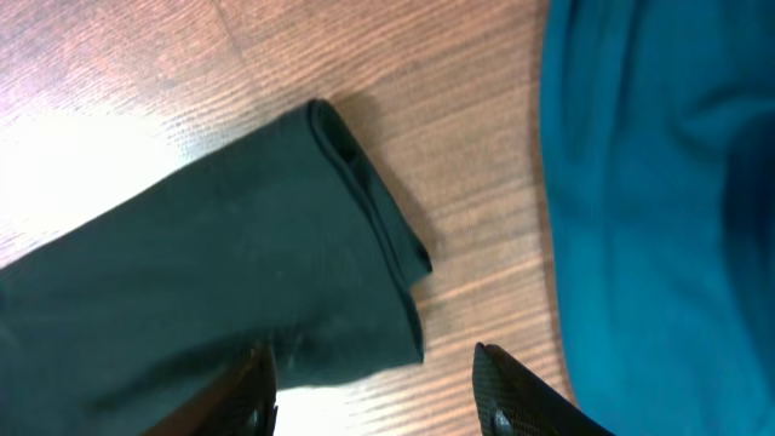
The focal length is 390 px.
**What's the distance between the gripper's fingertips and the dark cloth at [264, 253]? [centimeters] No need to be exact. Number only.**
15

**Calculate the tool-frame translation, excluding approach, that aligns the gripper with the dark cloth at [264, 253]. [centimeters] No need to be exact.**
7 left, 4 down

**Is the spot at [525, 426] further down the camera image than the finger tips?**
yes

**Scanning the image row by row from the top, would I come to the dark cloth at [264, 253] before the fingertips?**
yes

